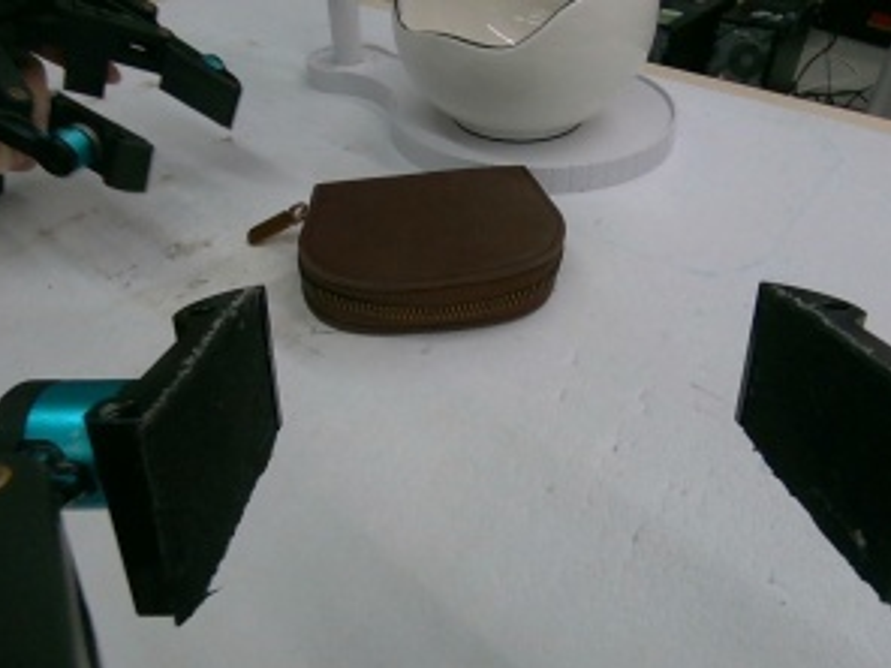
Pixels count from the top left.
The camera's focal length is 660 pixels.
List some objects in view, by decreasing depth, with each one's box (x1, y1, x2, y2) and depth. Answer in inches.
1. white round stand: [307, 45, 674, 193]; 14.0 in
2. white ceramic bowl: [394, 0, 659, 141]; 11.8 in
3. brown leather zipper wallet: [250, 165, 566, 334]; 9.8 in

